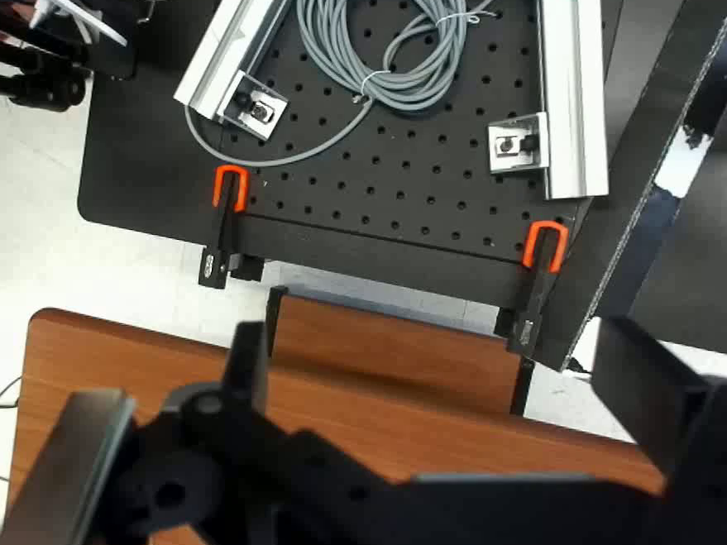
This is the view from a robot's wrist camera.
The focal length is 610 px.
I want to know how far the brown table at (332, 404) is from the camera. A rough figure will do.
50 centimetres.
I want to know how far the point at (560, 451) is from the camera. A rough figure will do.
47 centimetres.
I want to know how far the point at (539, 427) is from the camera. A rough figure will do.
49 centimetres.
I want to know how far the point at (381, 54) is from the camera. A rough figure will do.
52 centimetres.
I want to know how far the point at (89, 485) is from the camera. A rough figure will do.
9 centimetres.
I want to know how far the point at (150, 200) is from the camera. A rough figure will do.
58 centimetres.
